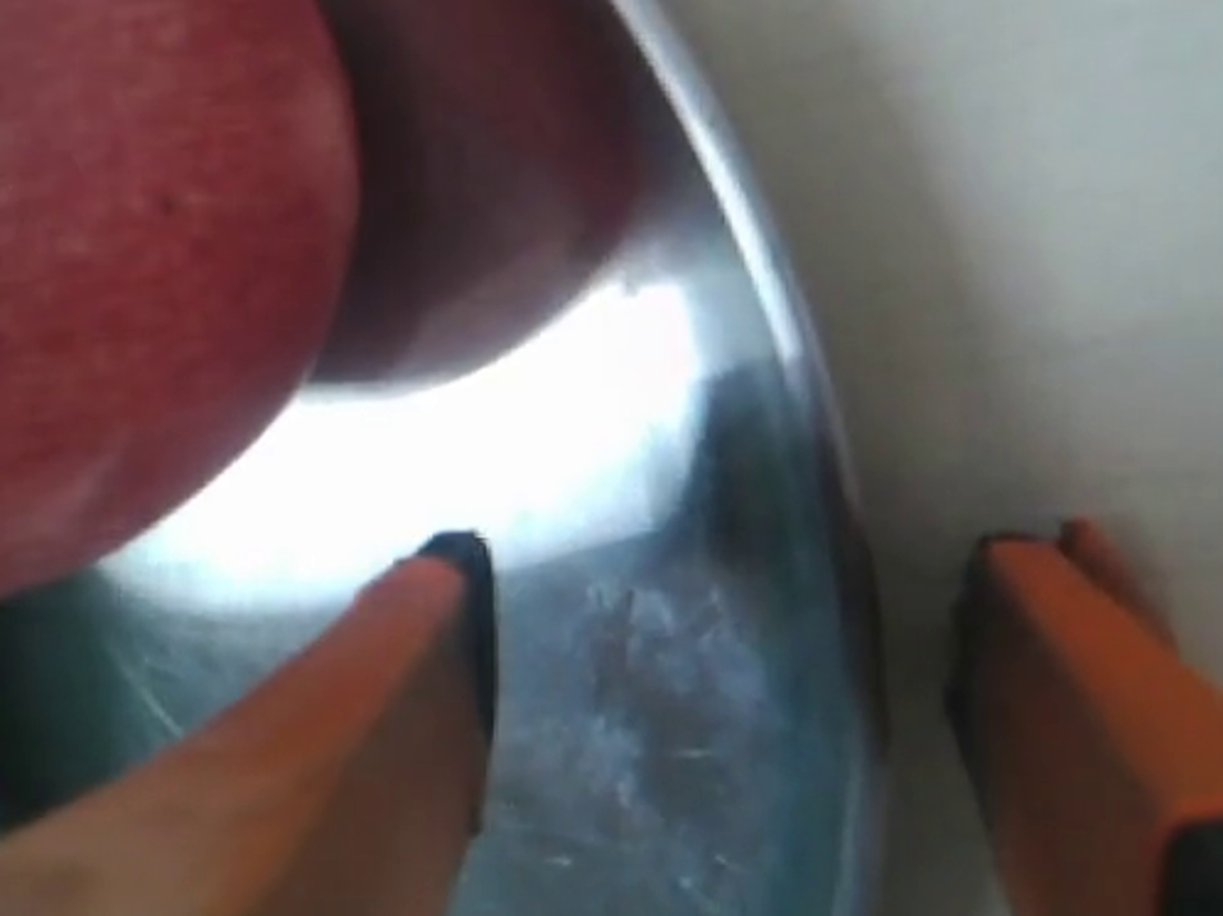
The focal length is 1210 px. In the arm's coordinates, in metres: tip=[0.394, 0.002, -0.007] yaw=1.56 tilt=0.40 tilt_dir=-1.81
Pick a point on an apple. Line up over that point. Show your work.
Apple: pixel (106, 178)
Where the gripper would land: (756, 596)
Error right in the image ≈ -0.046 m
Error up in the image ≈ 0.045 m
Image right, in the arm's axes = (cos(yaw), sin(yaw)) = (cos(1.56), sin(1.56)) = (0.011, 1.000)
Image up, in the arm's axes = (-sin(yaw), cos(yaw)) = (-1.000, 0.011)
Move = error right × image right + error up × image up = -0.046 × (0.011, 1.000) + 0.045 × (-1.000, 0.011) = (-0.046, -0.046) m
New position = tip + move = (0.394, 0.002) + (-0.046, -0.046) = (0.348, -0.044) m
Length of the move = √((-0.046)² + (-0.046)²) = 0.065 m
Already lined up (within 0.02 m)? 0.065 ≥ 0.02, so no
